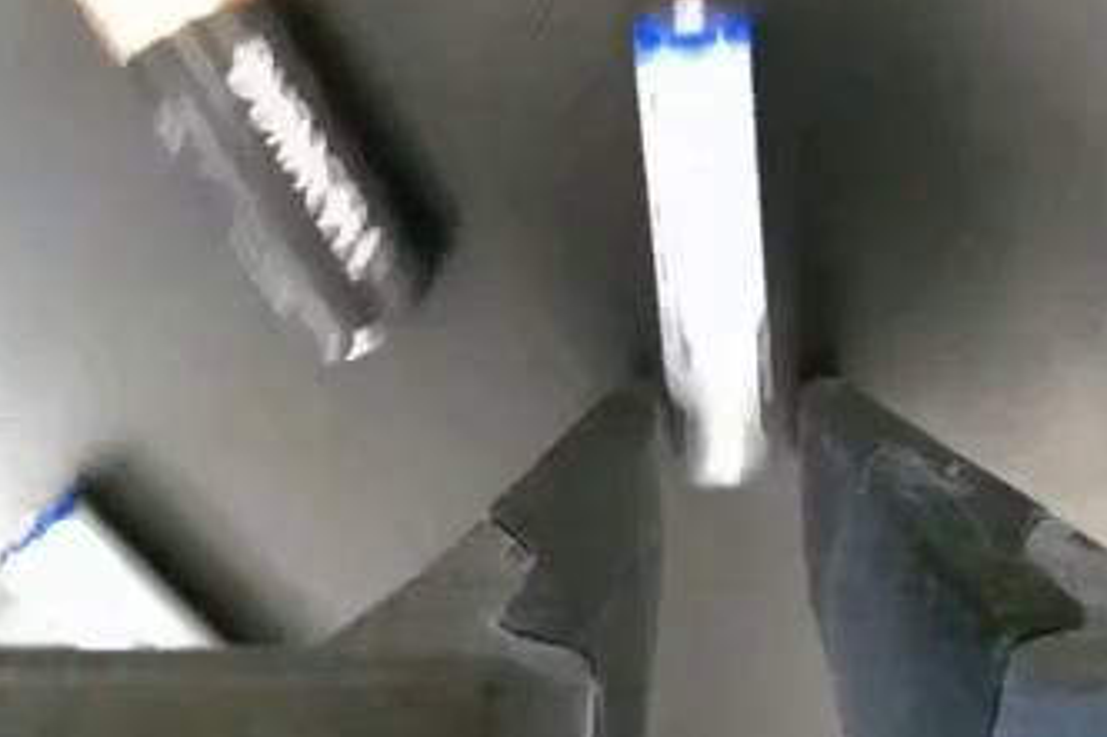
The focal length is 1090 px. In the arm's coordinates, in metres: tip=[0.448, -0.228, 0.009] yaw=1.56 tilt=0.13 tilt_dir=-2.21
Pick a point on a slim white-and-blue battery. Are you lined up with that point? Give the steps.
Slim white-and-blue battery: at (698, 225)
Spot straight below the gripper: (720, 429)
Gap right in the picture ≈ -0.002 m
Gap up in the picture ≈ 0.023 m
Picture right, in the arm's axes = (cos(yaw), sin(yaw)) = (cos(1.56), sin(1.56)) = (0.011, 1.000)
Picture up, in the arm's axes = (-sin(yaw), cos(yaw)) = (-1.000, 0.011)
Move = gap right × picture right + gap up × picture up = -0.002 × (0.011, 1.000) + 0.023 × (-1.000, 0.011) = (-0.023, -0.002) m
New position = tip + move = (0.448, -0.228) + (-0.023, -0.002) = (0.425, -0.230) m
Distance to move = √((-0.023)² + (-0.002)²) = 0.023 m
Lined up (within 0.02 m)? 0.023 ≥ 0.02, so no
